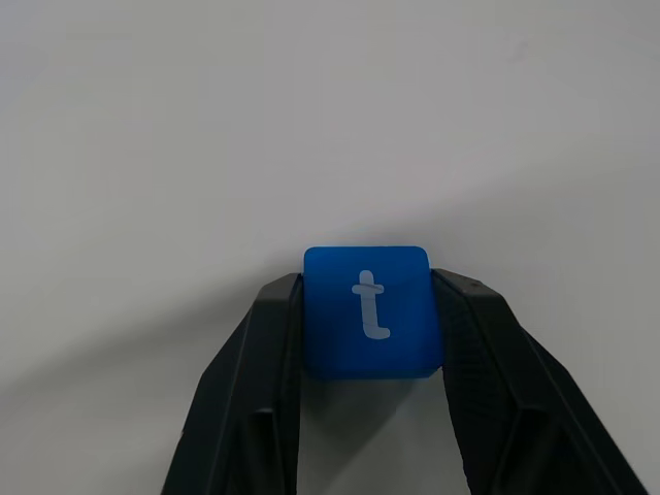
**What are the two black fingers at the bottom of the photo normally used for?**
Gripping and holding objects

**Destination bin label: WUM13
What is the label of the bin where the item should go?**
WUM13

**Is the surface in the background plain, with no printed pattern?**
Yes, it is plain.

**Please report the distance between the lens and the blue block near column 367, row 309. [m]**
0.091 meters

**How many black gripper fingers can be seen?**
There are two black gripper fingers.

